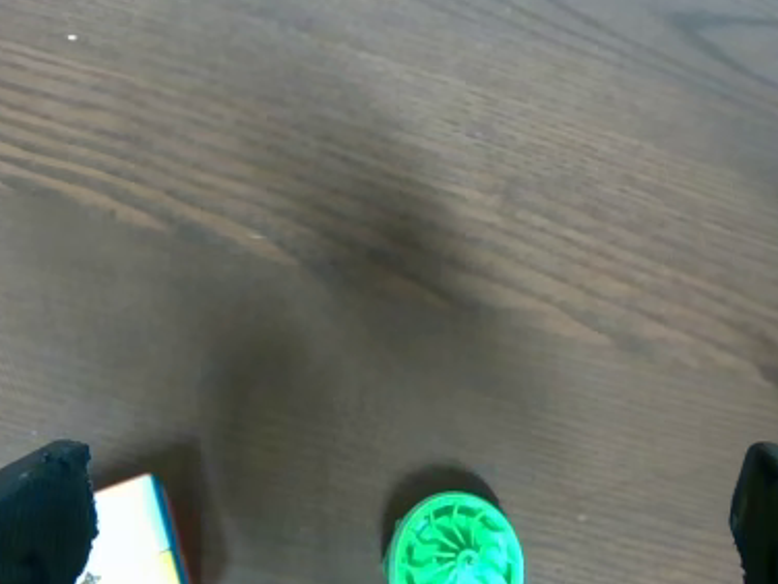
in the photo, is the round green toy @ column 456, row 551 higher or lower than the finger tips lower
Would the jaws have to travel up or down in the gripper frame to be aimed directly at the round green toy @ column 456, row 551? down
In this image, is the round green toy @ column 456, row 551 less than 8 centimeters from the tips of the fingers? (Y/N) N
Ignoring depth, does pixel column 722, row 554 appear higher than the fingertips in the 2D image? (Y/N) N
